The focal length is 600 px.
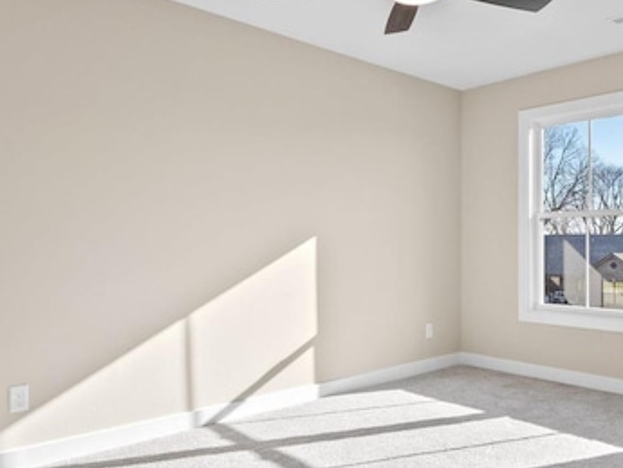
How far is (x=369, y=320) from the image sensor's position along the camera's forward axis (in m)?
4.80

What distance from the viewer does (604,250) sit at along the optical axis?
15.3ft

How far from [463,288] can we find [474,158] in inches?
47.4

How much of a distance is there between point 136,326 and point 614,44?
148 inches

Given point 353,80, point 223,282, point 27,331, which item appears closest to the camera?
point 27,331

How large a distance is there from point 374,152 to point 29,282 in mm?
2709

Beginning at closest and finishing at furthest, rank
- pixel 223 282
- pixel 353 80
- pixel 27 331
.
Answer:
pixel 27 331 < pixel 223 282 < pixel 353 80

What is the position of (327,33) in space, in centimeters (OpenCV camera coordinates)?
(12, -138, 421)

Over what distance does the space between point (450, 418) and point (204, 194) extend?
6.96 ft

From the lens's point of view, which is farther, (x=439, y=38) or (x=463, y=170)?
(x=463, y=170)

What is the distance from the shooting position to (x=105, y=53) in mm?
3484

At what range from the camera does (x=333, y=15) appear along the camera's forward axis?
12.7 ft

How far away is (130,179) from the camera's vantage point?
3563mm

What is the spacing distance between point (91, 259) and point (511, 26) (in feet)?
9.72

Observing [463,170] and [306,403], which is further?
[463,170]

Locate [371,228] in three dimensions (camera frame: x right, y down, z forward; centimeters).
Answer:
(49, -4, 483)

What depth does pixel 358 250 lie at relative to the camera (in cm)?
474

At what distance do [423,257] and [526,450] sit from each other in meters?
2.27

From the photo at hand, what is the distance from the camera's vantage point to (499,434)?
347 centimetres

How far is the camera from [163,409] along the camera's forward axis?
3.66 m

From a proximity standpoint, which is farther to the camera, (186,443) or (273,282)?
(273,282)

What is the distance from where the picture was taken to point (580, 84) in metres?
4.62

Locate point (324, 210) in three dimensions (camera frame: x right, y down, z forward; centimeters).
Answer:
(11, -17, 451)
